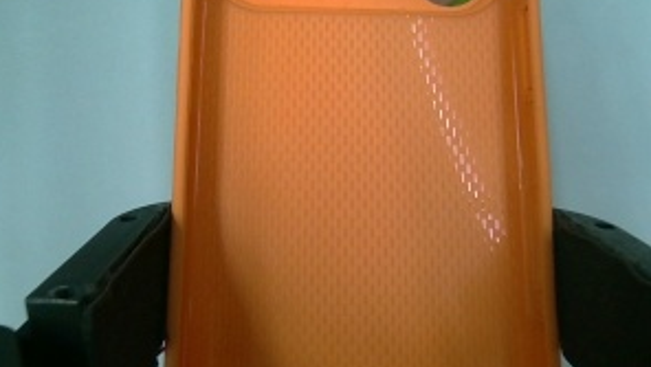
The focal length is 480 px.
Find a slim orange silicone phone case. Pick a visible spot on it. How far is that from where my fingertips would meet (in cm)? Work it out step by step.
Where the fingertips would meet: pixel (347, 223), depth ≈ 11.2 cm
Slim orange silicone phone case: pixel (363, 328), depth ≈ 8.6 cm
Ahead = object depth − fingertip depth = 8.6 − 11.2 = -2.6 cm
Right of the fingertips ≈ 0.1 cm
Down from the fingertips ≈ 1.7 cm
Straight-line distance = √(ahead² + right² + down²) = √((-2.6)² + 0.1² + 1.7²) = 3.1 cm
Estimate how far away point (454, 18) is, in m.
0.097
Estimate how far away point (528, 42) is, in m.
0.090
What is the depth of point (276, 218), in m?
0.090
